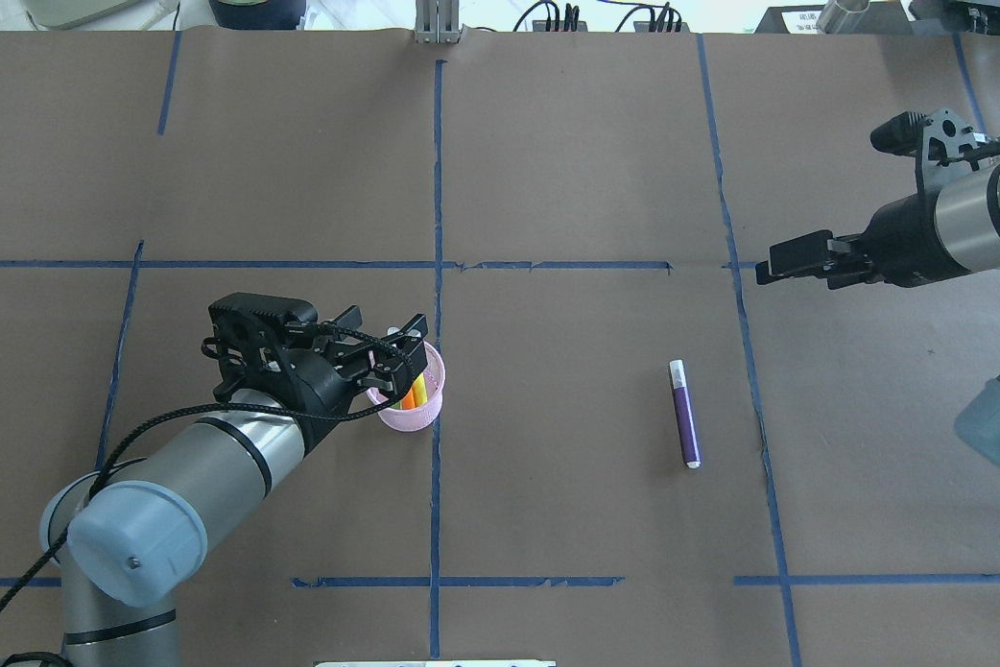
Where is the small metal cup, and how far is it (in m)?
(838, 16), 1.073 m
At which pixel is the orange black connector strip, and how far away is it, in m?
(548, 25), 1.130 m
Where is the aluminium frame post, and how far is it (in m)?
(435, 21), 0.992 m
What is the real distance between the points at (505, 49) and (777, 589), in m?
0.831
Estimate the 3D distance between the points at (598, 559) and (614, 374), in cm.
22.5
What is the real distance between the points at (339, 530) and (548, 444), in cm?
26.7
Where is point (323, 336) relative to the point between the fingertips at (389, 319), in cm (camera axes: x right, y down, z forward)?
-5.4, 1.8, -5.2
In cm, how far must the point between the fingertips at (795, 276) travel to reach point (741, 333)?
18.9
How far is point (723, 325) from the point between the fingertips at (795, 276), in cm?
19.0
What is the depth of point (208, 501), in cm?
43.5
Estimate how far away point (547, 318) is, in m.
0.873
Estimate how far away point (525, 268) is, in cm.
89.8
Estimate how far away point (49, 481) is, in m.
0.792
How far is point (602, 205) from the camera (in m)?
0.934
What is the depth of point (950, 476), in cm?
80.1
